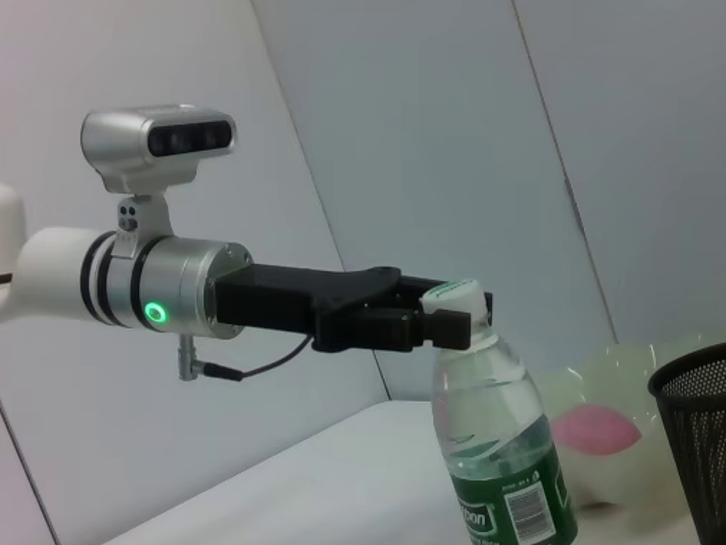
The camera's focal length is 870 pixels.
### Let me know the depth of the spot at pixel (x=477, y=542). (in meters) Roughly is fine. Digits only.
0.48

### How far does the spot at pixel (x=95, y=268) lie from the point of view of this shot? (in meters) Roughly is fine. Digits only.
0.52

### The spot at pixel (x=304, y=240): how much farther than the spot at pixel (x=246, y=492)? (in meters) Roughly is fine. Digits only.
0.14

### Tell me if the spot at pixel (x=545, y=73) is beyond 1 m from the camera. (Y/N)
N

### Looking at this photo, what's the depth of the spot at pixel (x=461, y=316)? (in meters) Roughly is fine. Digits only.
0.44

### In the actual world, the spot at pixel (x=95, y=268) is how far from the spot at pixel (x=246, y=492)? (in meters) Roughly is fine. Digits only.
0.42

